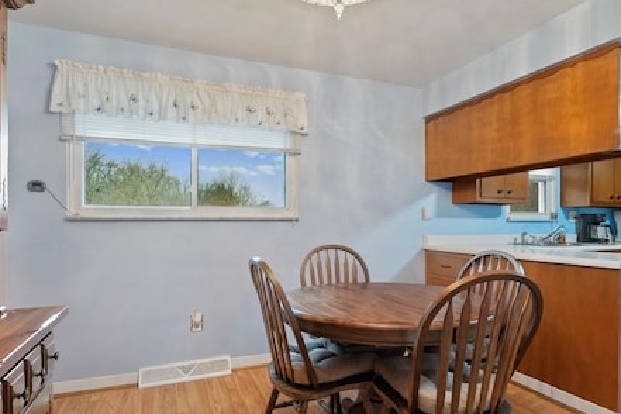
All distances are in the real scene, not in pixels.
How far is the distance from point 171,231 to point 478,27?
2.45 metres

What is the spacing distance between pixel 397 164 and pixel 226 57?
1682 mm

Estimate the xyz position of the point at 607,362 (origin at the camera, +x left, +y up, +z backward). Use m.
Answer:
(-1.60, -0.84, -2.00)

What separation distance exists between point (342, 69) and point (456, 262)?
6.04 feet

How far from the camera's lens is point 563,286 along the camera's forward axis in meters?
2.27

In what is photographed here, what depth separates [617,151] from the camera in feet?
7.01

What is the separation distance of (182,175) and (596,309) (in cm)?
275

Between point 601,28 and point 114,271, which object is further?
point 114,271

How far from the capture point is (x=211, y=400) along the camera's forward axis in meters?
2.30

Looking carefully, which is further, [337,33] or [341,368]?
[337,33]

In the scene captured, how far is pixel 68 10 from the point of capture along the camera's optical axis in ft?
7.73

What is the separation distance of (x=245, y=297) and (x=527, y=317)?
203 centimetres

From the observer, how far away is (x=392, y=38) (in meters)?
2.66

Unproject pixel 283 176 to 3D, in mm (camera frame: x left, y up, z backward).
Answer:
(215, 236, -3155)

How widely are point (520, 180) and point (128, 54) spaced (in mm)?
3410

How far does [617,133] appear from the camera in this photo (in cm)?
210

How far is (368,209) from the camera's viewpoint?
3.36 m

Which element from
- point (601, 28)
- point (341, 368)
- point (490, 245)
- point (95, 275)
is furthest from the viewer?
point (490, 245)

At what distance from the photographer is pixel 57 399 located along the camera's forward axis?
2.34 meters

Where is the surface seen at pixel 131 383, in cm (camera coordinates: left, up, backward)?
(120, -119, -254)

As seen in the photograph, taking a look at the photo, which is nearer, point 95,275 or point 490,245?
point 95,275

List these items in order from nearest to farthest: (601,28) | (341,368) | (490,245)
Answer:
(341,368) < (601,28) < (490,245)

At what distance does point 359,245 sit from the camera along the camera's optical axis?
330 cm
